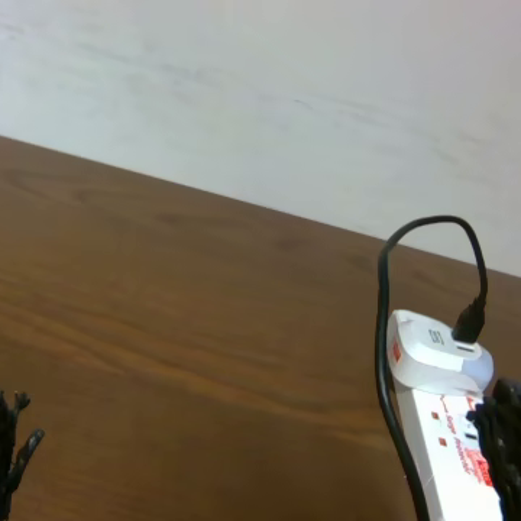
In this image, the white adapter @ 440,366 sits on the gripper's right.
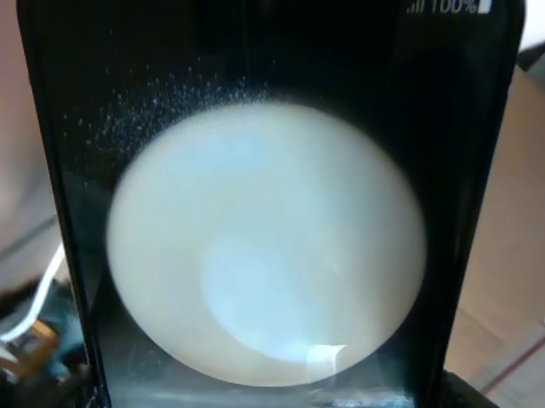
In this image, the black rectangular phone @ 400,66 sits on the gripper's right.
